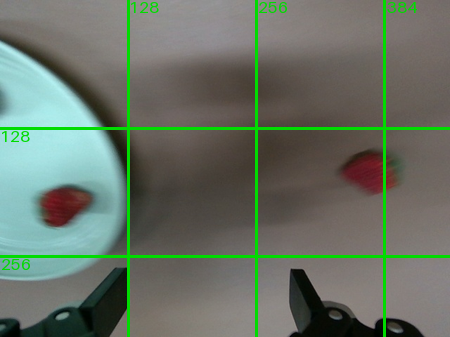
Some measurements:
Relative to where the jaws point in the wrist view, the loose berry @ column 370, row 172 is 6 centimeters up.
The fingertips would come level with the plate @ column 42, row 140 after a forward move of 4 centimeters.
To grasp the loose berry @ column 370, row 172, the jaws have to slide right.
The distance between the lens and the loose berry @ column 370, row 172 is 21 centimeters.
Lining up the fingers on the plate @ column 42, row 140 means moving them 13 centimeters to the left and 8 centimeters up.
